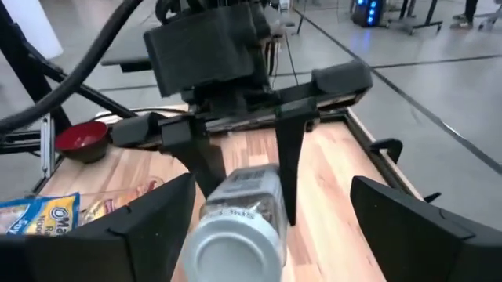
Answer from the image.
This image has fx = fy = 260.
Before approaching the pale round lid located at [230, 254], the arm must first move 1.9cm left and 2.8cm down.
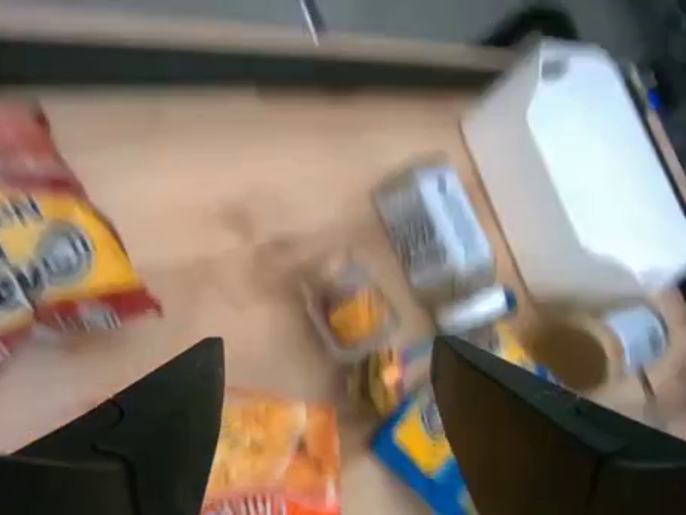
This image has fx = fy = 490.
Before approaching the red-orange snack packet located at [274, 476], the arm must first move 1.8cm left and 9.6cm down.
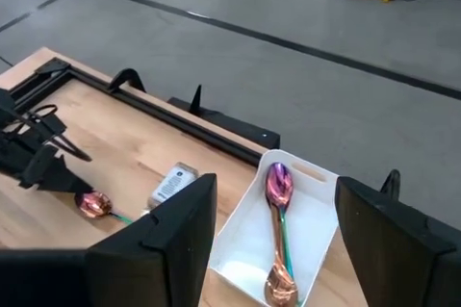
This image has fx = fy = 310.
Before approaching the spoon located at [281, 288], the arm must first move 3.0cm right and 25.6cm down.
